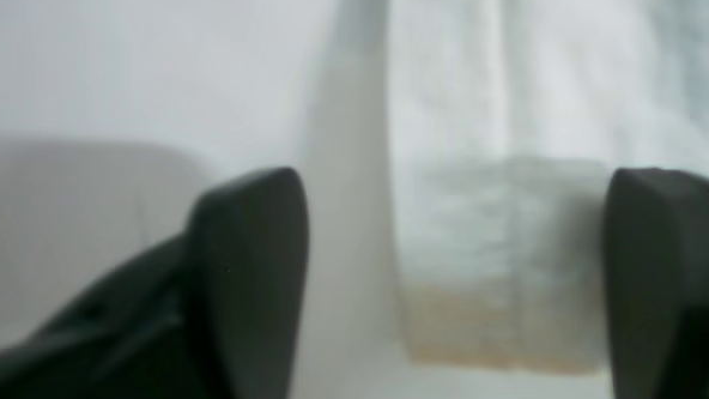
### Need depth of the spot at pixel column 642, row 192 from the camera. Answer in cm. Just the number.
8.6

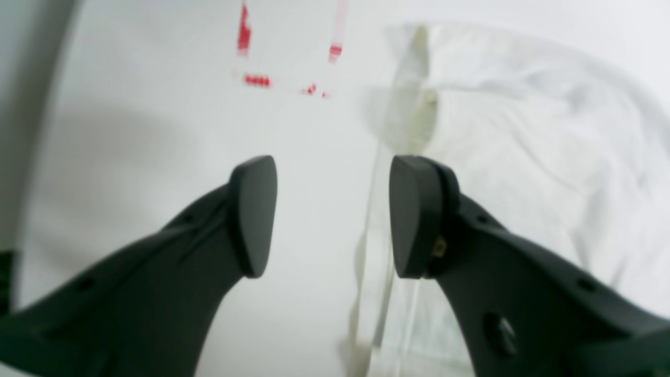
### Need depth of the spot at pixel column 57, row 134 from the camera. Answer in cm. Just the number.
22.4

